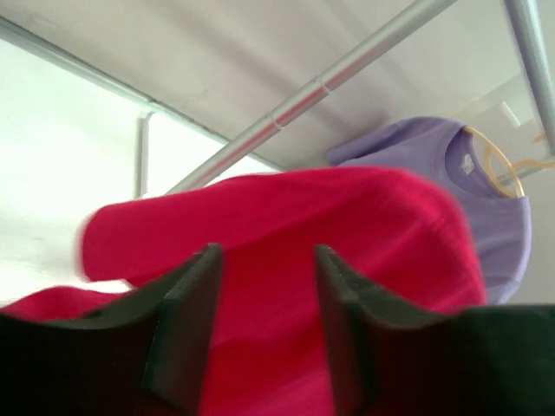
For my depth test, please say which of the surface at [167, 374] and the surface at [53, 382] is the farther object. Answer in a sentence.
It would be the surface at [167, 374].
Range to the surface at [6, 184]? Tell me briefly.
Estimated at 374 millimeters.
Where along the depth axis is the surface at [355, 362], counting from the camera? Tell me briefly.
Close to 75 millimeters.
Between the surface at [351, 118] and the surface at [489, 392], which is at greater depth? Answer in a sentence.
The surface at [351, 118], it's more distant.
Please report the distance between the lens and the surface at [109, 389]. Tell me briefly.
Depth: 60 millimeters.
Can you measure the surface at [109, 389] to the surface at [6, 184]? Tell me briefly.
Roughly 422 millimeters.
